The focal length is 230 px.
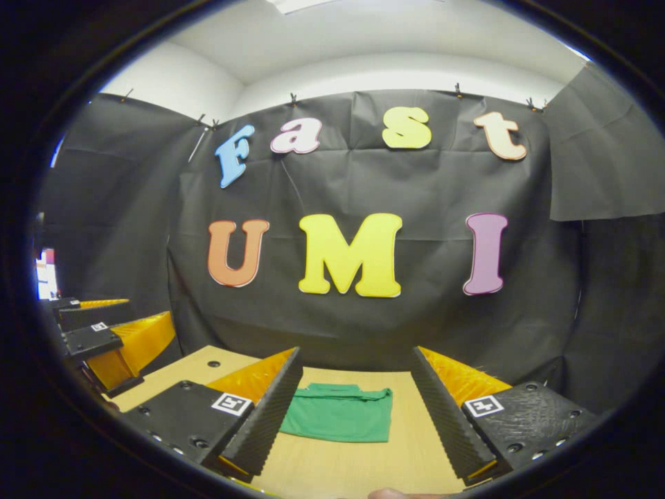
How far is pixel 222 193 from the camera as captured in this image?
0.942m

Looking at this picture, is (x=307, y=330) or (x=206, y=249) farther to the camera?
(x=206, y=249)

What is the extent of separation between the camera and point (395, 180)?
0.773 meters

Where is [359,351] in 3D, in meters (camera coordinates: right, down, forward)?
(0.087, 0.414, 0.721)

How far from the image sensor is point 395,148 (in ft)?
2.630

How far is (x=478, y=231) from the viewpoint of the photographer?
64.5 centimetres

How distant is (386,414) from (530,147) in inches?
51.02

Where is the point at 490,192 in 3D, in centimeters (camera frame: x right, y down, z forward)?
(58.6, -25.3, 65.6)

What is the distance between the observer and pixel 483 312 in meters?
0.627

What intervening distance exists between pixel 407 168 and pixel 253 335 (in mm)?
956

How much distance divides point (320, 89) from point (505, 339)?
171.4 centimetres

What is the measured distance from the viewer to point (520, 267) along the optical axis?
588 mm

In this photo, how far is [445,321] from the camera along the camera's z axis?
0.663 metres

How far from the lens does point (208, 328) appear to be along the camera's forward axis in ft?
2.757

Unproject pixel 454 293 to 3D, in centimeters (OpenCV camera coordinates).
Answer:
(40.7, 16.8, 65.1)

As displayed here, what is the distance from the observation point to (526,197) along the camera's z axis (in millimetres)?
592

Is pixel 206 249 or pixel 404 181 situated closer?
pixel 404 181

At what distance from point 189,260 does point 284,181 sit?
0.612 m

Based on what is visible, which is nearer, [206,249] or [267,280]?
[267,280]

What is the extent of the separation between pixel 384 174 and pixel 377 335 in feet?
2.185

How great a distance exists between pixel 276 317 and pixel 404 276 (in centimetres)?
49.2
